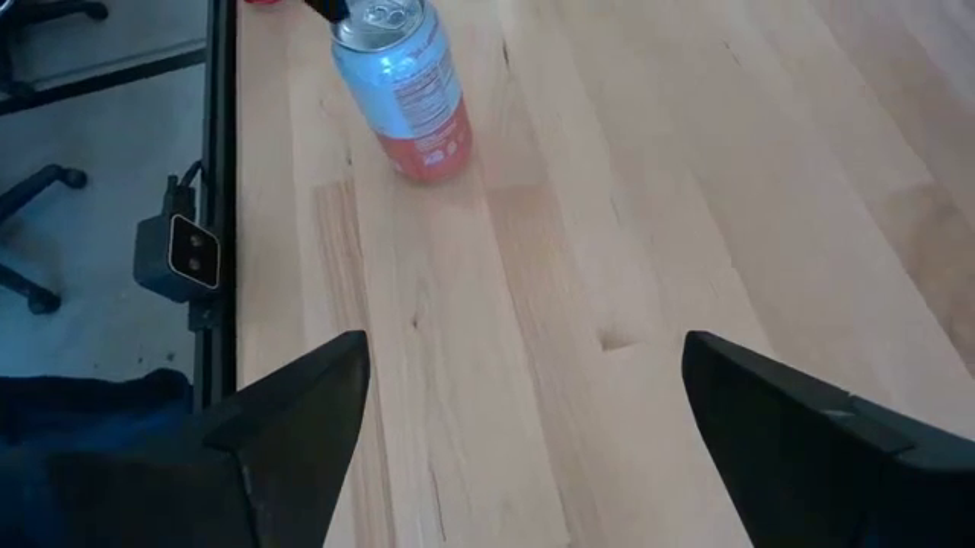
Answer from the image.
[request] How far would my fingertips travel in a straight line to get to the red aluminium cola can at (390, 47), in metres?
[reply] Estimated at 0.210 metres.
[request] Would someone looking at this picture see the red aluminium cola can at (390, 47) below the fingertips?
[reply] No.
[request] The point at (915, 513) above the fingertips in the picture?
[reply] No.
